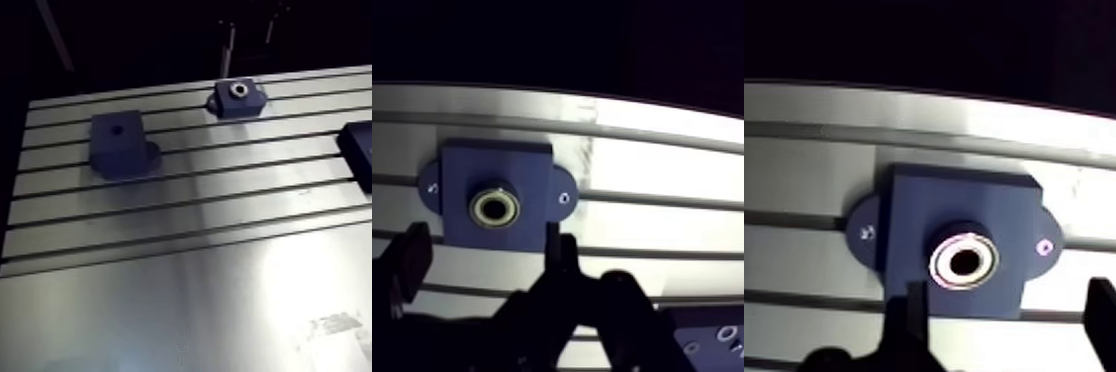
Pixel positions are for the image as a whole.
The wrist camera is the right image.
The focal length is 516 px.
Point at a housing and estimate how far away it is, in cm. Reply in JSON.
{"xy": [937, 202], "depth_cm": 25.1}
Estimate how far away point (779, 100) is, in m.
0.249
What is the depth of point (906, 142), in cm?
26.5
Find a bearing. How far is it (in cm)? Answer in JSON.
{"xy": [964, 261], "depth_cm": 26.2}
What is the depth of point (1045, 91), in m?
0.269
